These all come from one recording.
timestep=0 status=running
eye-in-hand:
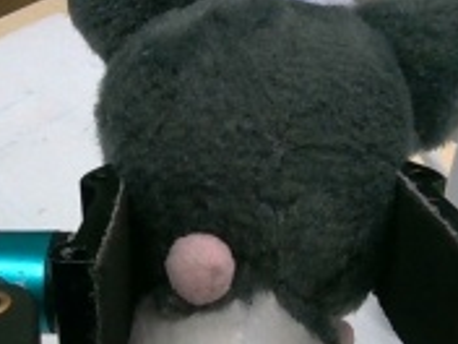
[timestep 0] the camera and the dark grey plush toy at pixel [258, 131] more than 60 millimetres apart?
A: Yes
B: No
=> A
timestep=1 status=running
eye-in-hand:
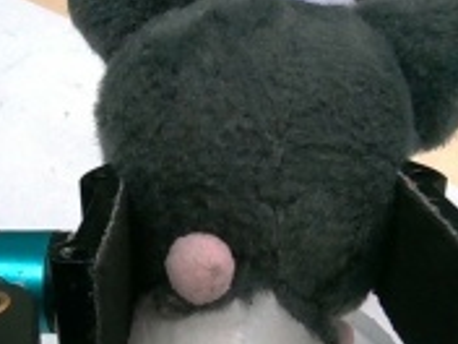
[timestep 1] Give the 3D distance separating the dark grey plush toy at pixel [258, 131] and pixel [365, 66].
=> 21 millimetres
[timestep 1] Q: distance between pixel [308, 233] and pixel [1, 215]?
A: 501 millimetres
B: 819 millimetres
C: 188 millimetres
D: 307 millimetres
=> D
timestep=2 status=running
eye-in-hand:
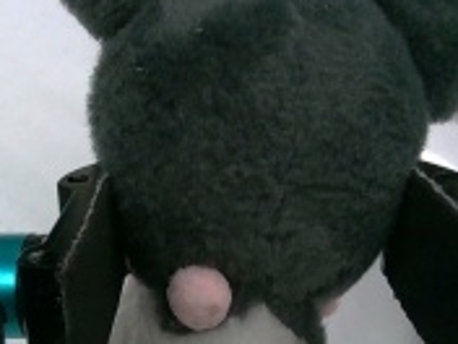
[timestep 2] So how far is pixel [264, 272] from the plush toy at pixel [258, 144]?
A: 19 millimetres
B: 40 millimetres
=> A
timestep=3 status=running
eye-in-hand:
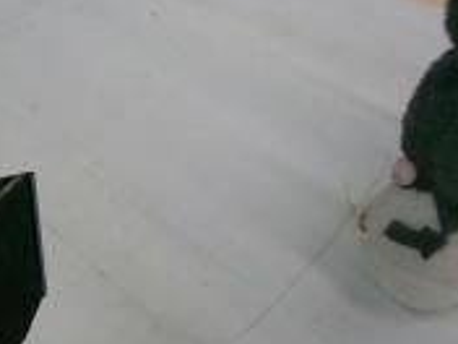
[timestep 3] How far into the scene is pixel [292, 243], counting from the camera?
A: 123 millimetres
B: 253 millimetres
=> B
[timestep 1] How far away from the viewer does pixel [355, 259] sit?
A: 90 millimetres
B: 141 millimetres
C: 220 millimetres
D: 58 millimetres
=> A
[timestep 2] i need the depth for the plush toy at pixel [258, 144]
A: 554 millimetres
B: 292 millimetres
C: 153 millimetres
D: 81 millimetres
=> D
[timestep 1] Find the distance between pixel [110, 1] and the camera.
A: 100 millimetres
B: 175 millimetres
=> A
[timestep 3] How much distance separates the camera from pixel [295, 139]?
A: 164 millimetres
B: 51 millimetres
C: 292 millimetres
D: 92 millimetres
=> C
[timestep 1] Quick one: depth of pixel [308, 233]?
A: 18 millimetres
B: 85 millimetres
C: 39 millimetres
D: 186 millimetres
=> B
